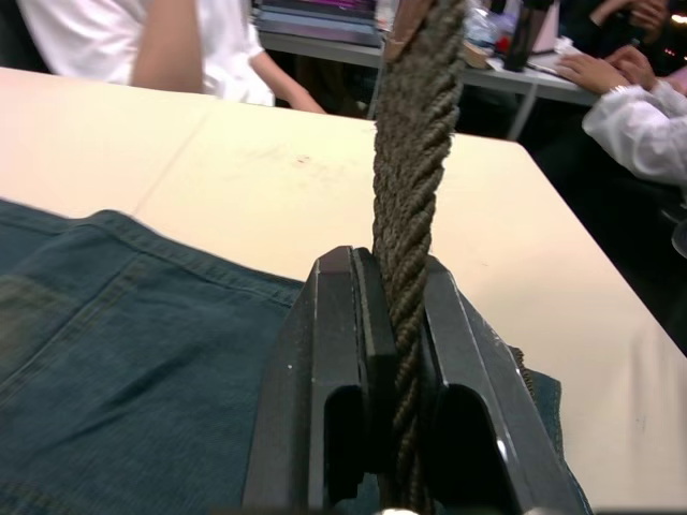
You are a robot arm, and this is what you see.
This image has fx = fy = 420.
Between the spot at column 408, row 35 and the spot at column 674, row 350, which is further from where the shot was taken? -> spot at column 674, row 350
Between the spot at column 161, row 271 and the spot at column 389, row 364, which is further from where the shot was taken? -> spot at column 161, row 271
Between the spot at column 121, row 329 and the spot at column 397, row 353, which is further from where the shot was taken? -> spot at column 121, row 329
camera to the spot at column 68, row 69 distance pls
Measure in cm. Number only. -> 69.7
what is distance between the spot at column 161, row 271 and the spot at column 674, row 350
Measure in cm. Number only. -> 38.4
